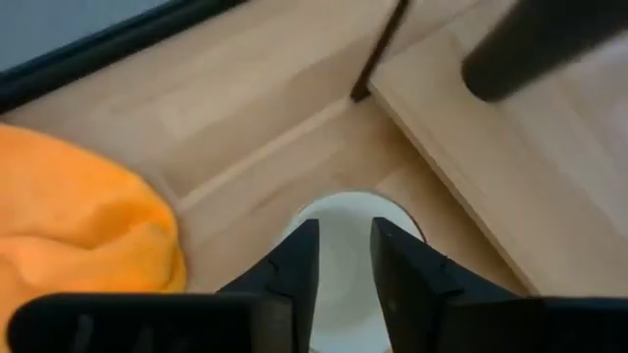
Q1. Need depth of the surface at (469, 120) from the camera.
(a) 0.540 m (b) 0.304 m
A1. b

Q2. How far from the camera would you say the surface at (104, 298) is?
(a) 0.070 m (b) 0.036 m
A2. b

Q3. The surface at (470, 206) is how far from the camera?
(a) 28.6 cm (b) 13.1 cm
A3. a

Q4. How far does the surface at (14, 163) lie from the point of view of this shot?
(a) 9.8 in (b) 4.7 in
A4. a

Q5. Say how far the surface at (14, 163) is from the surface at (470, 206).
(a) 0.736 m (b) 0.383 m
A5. b

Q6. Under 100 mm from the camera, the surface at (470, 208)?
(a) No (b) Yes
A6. a

